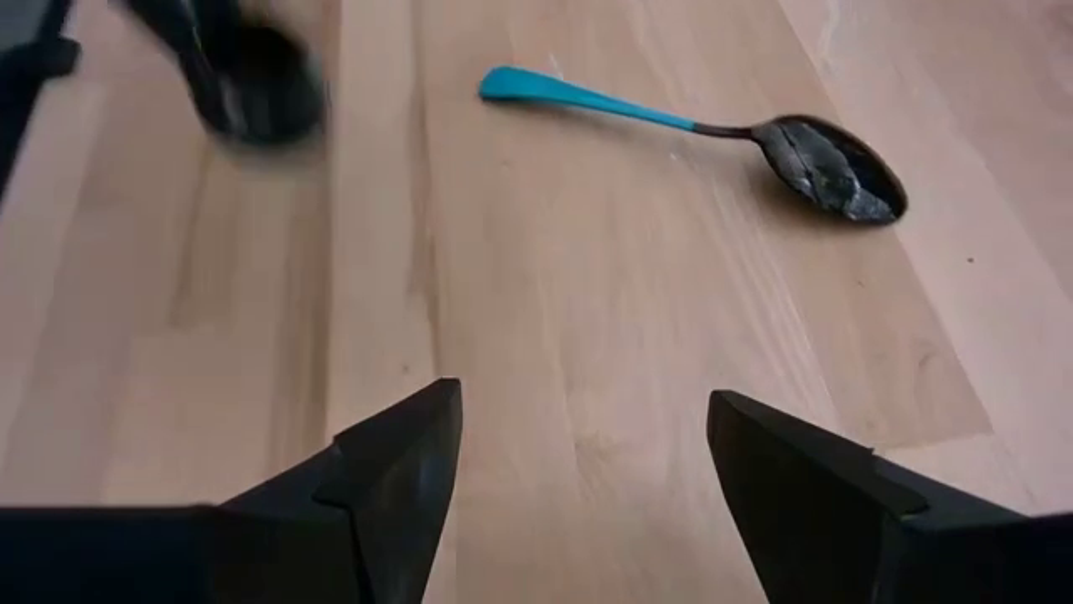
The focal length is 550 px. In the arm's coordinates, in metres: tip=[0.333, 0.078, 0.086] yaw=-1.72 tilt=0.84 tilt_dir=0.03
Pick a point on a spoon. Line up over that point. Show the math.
Spoon: pixel (829, 166)
Going straight down, the gripper lands at: (619, 472)
Gap right in the image ≈ 0.089 m
Gap up in the image ≈ 0.113 m
Image right, in the arm's axes = (cos(yaw), sin(yaw)) = (cos(-1.72), sin(-1.72)) = (-0.149, -0.989)
Image up, in the arm's axes = (-sin(yaw), cos(yaw)) = (0.989, -0.149)
Move = gap right × image right + gap up × image up = 0.089 × (-0.149, -0.989) + 0.113 × (0.989, -0.149) = (0.098, -0.105) m
Goal = tip + move = (0.333, 0.078) + (0.098, -0.105) = (0.431, -0.027) m
Length of the move = √(0.098² + (-0.105)²) = 0.144 m
Already lined up (within 0.02 m)? 0.144 ≥ 0.02, so no
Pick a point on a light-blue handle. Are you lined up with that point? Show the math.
Light-blue handle: pixel (512, 84)
Going straight down, the gripper lands at: (619, 472)
Gap right in the image ≈ -0.040 m
Gap up in the image ≈ 0.179 m
Image right, in the arm's axes = (cos(yaw), sin(yaw)) = (cos(-1.72), sin(-1.72)) = (-0.149, -0.989)
Image up, in the arm's axes = (-sin(yaw), cos(yaw)) = (0.989, -0.149)
Move = gap right × image right + gap up × image up = -0.040 × (-0.149, -0.989) + 0.179 × (0.989, -0.149) = (0.183, 0.013) m
Goal = tip + move = (0.333, 0.078) + (0.183, 0.013) = (0.516, 0.091) m
Length of the move = √(0.183² + 0.013²) = 0.183 m
Lined up (within 0.02 m)? 0.183 ≥ 0.02, so no
